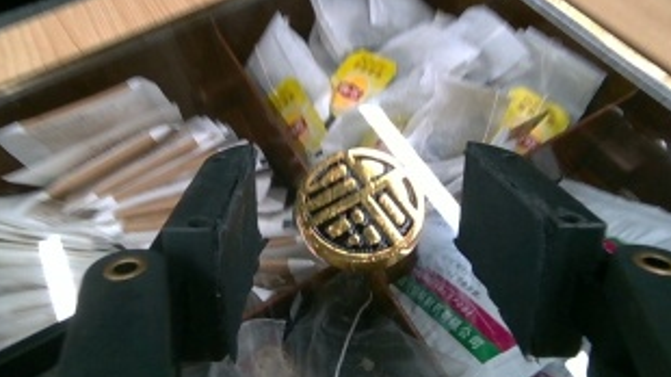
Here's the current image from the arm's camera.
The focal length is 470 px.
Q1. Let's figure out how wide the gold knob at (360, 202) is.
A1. 1.5in

